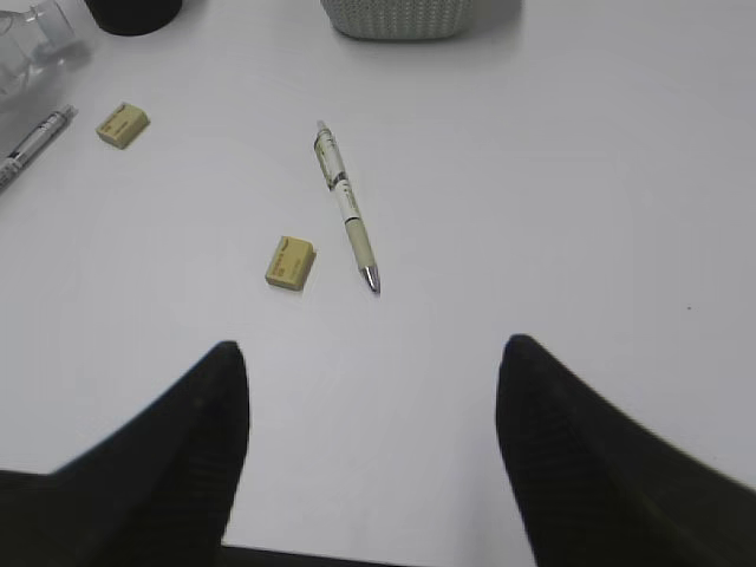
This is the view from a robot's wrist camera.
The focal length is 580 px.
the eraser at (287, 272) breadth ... 2.4 cm
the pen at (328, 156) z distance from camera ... 41.6 cm
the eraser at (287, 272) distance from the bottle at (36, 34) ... 33.2 cm
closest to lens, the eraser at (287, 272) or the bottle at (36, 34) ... The eraser
